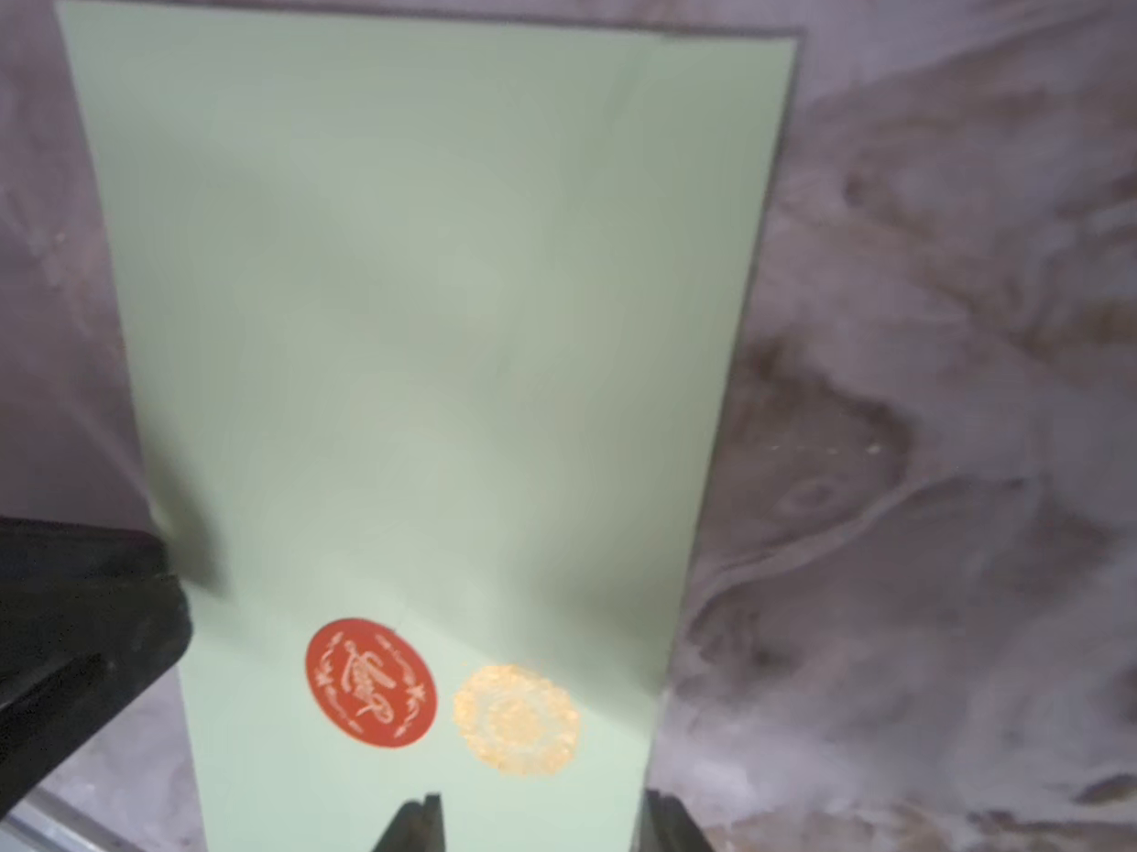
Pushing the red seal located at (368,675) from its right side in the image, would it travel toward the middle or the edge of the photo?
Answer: the edge
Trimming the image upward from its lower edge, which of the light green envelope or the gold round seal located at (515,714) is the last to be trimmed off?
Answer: the light green envelope
